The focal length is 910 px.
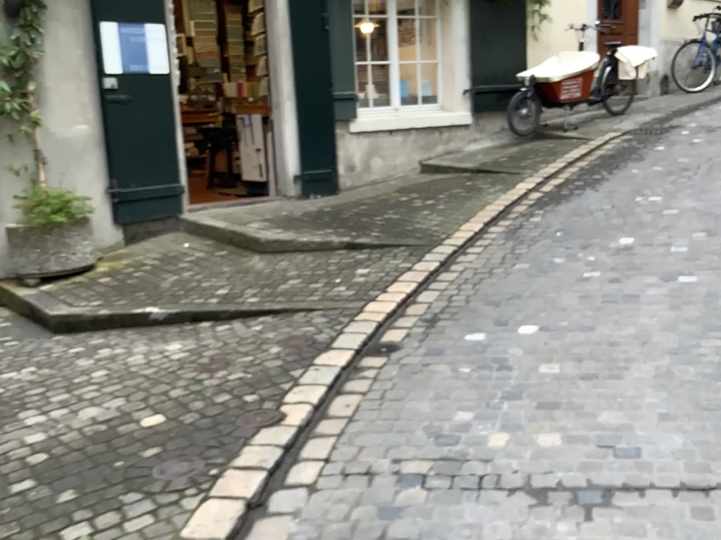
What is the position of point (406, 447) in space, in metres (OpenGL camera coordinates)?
(0.18, -0.67, -3.44)

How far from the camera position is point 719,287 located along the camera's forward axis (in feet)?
15.8

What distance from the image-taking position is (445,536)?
9.21 feet

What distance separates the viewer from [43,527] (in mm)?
3040

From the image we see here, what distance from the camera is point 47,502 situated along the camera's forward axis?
3212 millimetres

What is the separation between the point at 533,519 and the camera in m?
2.84

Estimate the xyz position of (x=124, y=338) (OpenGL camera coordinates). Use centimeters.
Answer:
(-130, -37, -505)

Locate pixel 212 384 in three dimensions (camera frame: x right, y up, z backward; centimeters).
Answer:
(-67, -52, -418)

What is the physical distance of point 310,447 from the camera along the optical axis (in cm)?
351

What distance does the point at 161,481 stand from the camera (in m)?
3.27

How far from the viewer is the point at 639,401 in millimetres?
3605

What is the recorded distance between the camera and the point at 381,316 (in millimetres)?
4984
